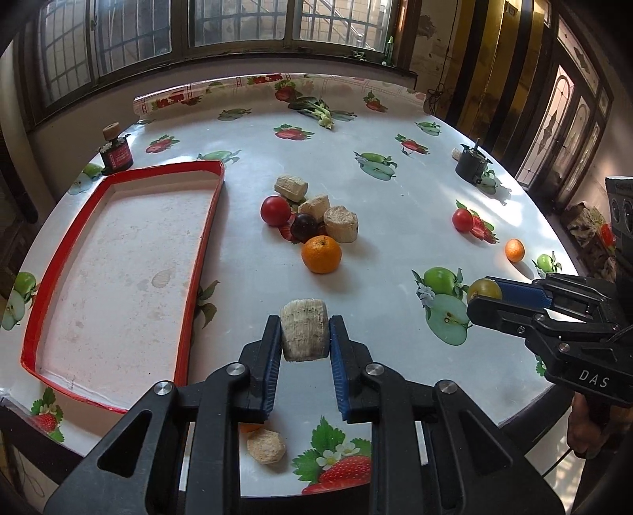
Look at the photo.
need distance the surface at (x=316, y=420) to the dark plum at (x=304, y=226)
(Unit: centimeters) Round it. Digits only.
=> 17
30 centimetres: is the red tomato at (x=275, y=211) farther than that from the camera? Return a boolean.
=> False
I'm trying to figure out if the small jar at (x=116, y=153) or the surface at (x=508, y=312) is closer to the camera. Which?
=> surface at (x=508, y=312)
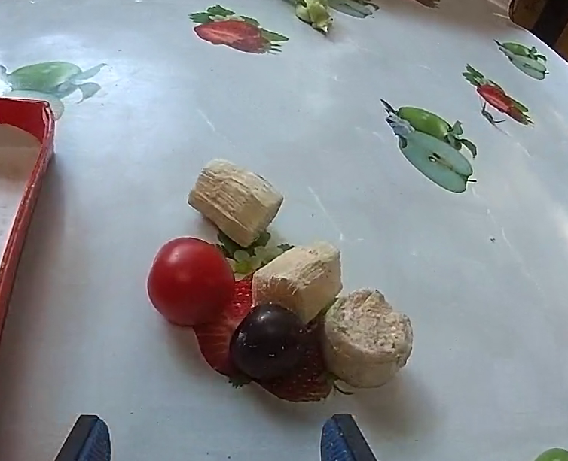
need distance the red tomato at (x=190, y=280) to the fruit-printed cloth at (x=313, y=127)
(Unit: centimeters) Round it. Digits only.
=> 16
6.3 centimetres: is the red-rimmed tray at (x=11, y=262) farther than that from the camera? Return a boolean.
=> True
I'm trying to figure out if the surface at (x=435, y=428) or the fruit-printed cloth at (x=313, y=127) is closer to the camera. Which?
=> surface at (x=435, y=428)
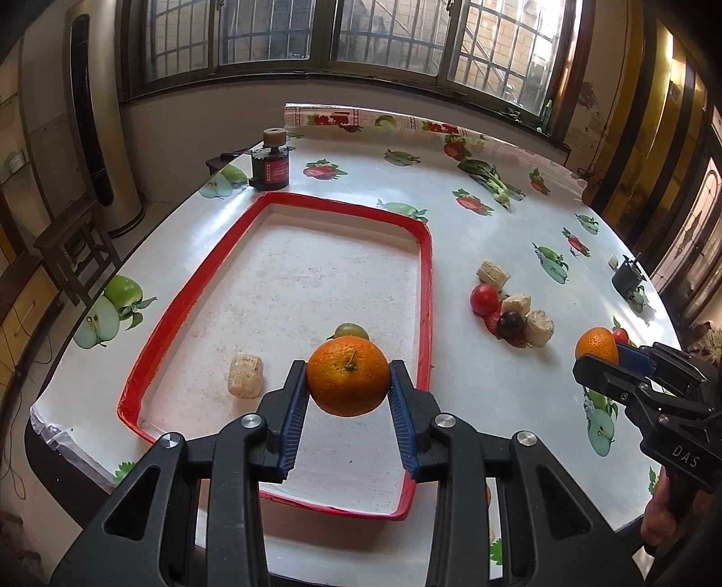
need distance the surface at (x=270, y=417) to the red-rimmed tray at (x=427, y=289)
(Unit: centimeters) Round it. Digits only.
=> 20
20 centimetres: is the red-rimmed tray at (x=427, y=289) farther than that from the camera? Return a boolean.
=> True
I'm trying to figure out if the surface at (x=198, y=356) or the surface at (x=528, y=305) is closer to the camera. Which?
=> surface at (x=198, y=356)
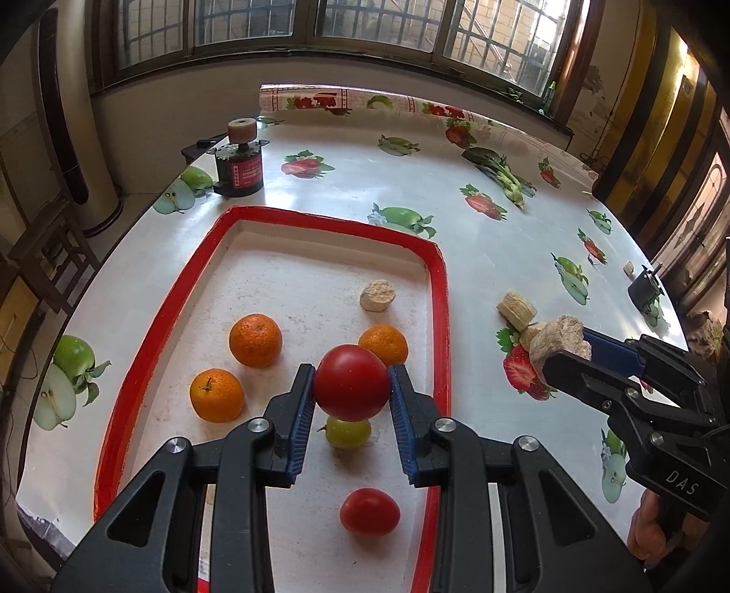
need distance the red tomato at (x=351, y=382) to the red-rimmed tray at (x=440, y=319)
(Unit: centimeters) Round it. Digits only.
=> 13
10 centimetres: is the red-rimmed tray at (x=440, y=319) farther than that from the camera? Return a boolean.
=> True
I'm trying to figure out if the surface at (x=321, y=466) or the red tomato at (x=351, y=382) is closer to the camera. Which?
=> red tomato at (x=351, y=382)
